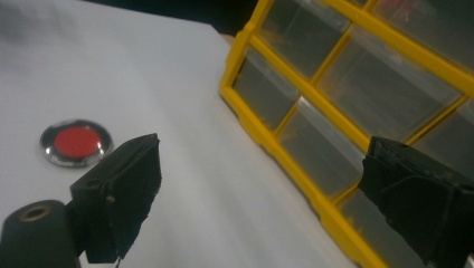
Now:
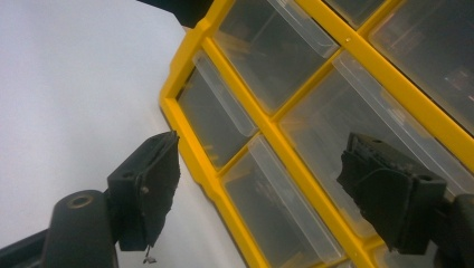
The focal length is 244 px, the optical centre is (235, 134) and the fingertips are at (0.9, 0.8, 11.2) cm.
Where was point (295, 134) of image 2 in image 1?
[330, 91]
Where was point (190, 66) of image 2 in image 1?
[242, 59]
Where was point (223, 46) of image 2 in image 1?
[265, 39]
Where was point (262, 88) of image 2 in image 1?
[299, 63]
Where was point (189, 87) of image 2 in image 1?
[241, 76]
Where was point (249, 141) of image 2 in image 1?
[296, 102]
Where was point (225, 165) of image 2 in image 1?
[278, 127]
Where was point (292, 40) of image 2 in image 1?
[316, 25]
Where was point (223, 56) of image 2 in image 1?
[266, 46]
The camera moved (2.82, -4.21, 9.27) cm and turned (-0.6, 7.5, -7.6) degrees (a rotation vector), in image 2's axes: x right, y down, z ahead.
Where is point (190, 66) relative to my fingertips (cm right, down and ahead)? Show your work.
In image 1: (242, 59)
Lens distortion: small
Without the rotation = (242, 59) rotated by (0.6, -7.5, 7.6) degrees = (220, 56)
Shift in x = 220 − 190 = 30 px
Pixels from centre = 220 − 235 = -15 px
Depth = (focal length × move right − pixels from centre × move ahead) / shift = (244 × 2.82 − (-15) × 9.27) / 30 = (688.08 − (-139.05)) / 30 = 827.13 / 30 = 27.6 cm
Right of the camera = (x − centre x) × depth / focal length = (190 − 235) × 27.6 / 244 = -5.1 cm
Down from the camera = (y − centre y) × depth / focal length = (66 − 134) × 27.6 / 244 = -7.7 cm
From the fingertips = (right, down, depth) − fingertips = (-5.1, -7.7, 27.6) − (0.9, 0.8, 11.2) = (-6.0, -8.5, 16.4) cm
Between the fingers? no
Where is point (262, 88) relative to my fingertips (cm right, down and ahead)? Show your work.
In image 1: (299, 63)
Lens distortion: small
Without the rotation = (299, 63) rotated by (0.6, -7.5, 7.6) degrees = (275, 69)
Shift in y = 69 − 88 = -19 px
Pixels from centre = 69 − 134 = -65 px
Depth = (focal length × move down − pixels from centre × move ahead) / shift = (244 × (-4.21) − (-65) × 9.27) / (-19) = (-1027.24 − (-602.55)) / (-19) = -424.69 / (-19) = 22.4 cm
Right of the camera = (x − centre x) × depth / focal length = (262 − 235) × 22.4 / 244 = 2.5 cm
Down from the camera = (y − centre y) × depth / focal length = (88 − 134) × 22.4 / 244 = -4.2 cm
From the fingertips = (right, down, depth) − fingertips = (2.5, -4.2, 22.4) − (0.9, 0.8, 11.2) = (1.6, -5.0, 11.2) cm
Between the fingers? no
